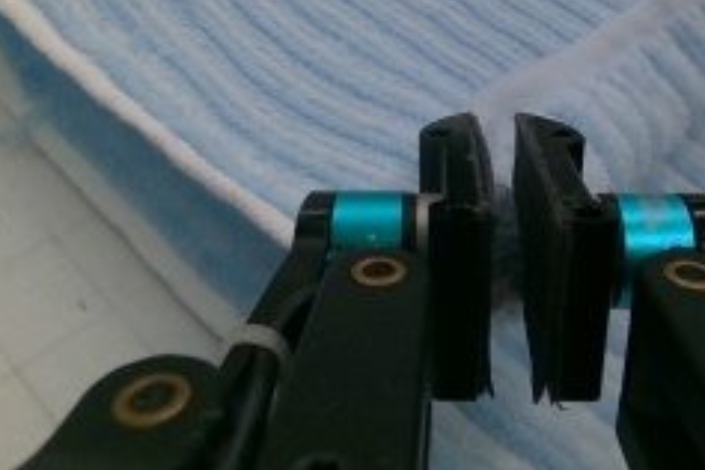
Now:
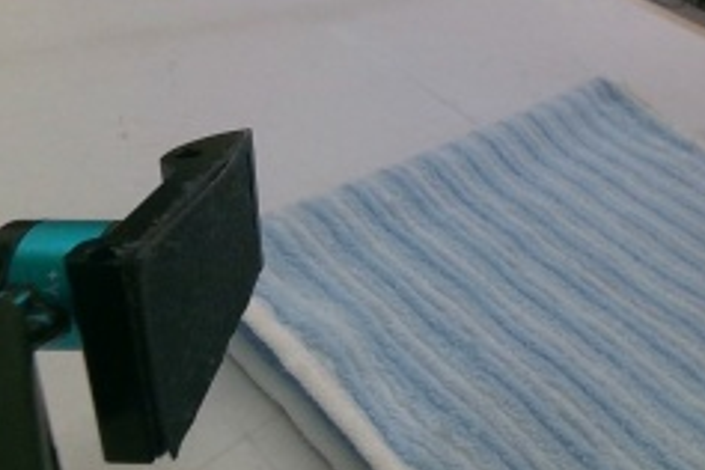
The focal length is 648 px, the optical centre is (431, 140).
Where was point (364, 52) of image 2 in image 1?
out of view
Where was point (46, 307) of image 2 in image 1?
on the gripper
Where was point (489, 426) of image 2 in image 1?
hidden
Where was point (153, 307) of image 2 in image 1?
on the gripper
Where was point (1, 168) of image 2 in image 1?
out of view
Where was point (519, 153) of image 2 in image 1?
out of view
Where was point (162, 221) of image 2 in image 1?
on the gripper
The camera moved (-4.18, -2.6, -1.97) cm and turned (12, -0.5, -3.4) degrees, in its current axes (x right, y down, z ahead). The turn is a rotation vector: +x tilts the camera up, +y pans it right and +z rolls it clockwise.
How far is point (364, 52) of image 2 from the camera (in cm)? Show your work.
Match in image 1: out of view, so can't triangulate
Depth ≈ 35.9 cm
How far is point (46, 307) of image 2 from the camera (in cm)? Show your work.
Match in image 1: it moves with the camera, so can't triangulate
Depth ≈ 7.2 cm
